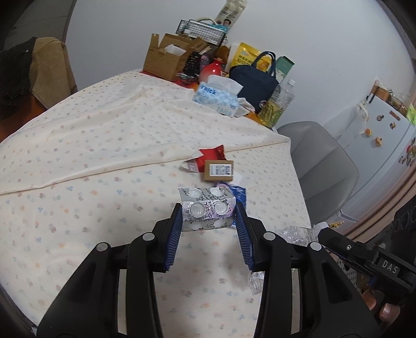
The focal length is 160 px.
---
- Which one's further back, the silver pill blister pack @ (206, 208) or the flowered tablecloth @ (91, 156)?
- the flowered tablecloth
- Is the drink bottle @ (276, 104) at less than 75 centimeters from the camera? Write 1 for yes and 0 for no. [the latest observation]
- 1
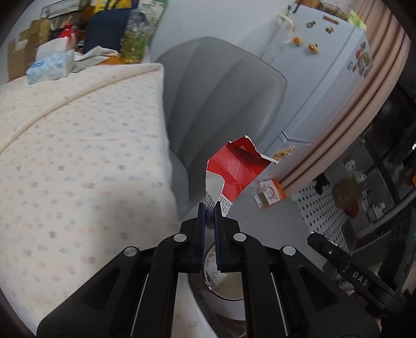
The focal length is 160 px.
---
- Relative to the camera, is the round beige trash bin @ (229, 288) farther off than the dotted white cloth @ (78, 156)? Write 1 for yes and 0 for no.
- 1
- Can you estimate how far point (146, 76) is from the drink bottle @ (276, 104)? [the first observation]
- 52.2 centimeters
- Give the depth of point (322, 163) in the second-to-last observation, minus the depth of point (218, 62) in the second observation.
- 13.7 centimeters
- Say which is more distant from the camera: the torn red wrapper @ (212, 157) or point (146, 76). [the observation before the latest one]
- point (146, 76)
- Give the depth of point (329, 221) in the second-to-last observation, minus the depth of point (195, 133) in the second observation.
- 31.3 centimeters
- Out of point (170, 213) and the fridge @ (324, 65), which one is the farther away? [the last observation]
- the fridge @ (324, 65)
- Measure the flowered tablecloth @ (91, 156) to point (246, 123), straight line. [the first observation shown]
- 48.0 centimeters
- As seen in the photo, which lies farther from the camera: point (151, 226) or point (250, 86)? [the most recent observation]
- point (250, 86)
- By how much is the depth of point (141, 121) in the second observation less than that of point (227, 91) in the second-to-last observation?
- 22.1 centimeters
